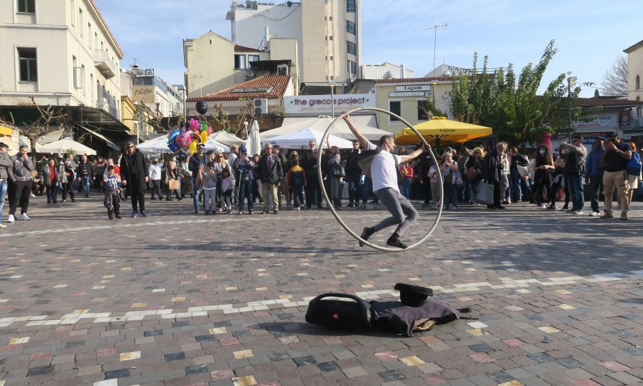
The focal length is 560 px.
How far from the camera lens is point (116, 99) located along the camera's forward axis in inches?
2140

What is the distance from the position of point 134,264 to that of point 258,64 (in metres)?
52.2

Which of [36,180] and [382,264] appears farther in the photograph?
[36,180]

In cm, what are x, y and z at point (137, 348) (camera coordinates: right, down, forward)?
(-145, 122, 439)

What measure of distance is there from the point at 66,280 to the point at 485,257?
568cm

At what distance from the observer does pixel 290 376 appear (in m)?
3.77

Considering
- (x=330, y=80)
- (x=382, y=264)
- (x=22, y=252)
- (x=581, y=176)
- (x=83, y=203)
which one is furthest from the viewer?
(x=330, y=80)

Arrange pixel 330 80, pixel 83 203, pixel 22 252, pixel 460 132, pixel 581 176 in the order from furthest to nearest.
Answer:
1. pixel 330 80
2. pixel 83 203
3. pixel 460 132
4. pixel 581 176
5. pixel 22 252

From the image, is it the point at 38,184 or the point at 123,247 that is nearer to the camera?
the point at 123,247

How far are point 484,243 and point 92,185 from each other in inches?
1296

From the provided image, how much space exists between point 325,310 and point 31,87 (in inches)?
1365

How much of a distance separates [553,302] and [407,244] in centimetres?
411

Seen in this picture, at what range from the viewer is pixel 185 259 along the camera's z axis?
27.4 ft

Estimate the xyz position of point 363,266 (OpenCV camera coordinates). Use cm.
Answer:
(57, 100, 755)

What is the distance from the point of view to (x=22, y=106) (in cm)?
3216

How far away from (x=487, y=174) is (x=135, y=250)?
35.3 ft

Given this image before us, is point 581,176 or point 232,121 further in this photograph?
point 232,121

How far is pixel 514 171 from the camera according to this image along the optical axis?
58.8 ft

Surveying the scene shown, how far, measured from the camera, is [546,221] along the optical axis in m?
12.7

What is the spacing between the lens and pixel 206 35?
2308 inches

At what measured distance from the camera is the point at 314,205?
1898cm

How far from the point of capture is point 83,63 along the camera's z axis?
3828 cm

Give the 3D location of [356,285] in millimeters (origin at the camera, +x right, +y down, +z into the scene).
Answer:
(404, 1068, 6395)
